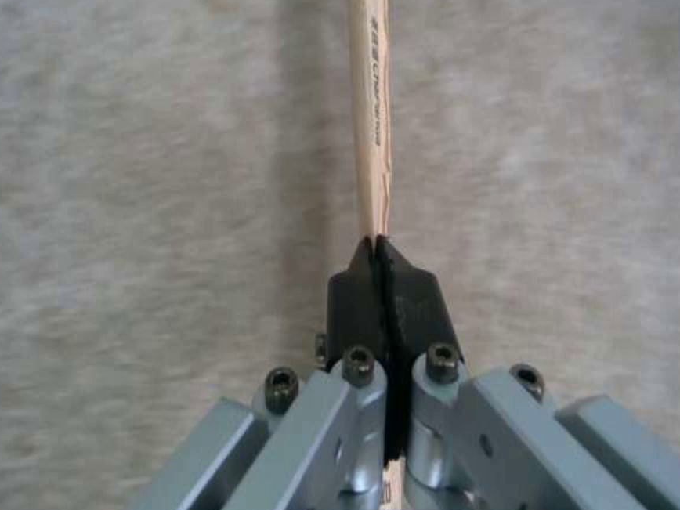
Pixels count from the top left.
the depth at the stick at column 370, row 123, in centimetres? ~13.3 centimetres
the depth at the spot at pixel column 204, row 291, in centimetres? ~13.0 centimetres
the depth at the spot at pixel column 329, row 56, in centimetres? ~15.4 centimetres
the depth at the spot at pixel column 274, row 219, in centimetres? ~13.9 centimetres
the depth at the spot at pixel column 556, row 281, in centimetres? ~16.3 centimetres
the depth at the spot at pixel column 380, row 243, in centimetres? ~13.2 centimetres
